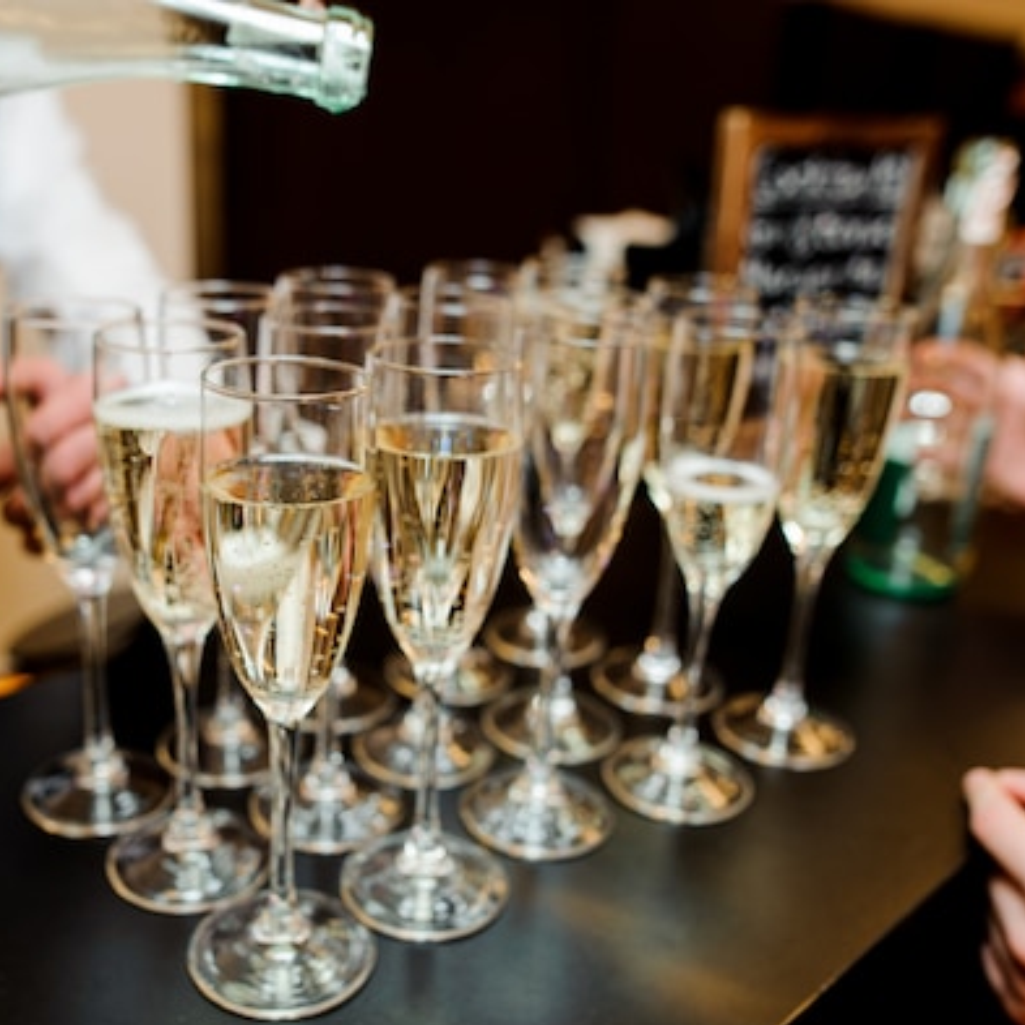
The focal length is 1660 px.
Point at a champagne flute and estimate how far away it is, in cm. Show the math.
Pixel: (285, 648)
Edges: (280, 1018), (290, 356)
Span in the image = √((290 - 280)² + (1018 - 356)²) = 662 px
Actual span ≈ 24.9 cm
Distance from the camera = focal length · actual span / span in the image = 1660 · 24.9 / 662 = 62.4 cm
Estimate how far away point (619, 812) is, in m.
0.75
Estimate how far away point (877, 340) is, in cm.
80.4
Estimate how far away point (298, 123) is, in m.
2.07
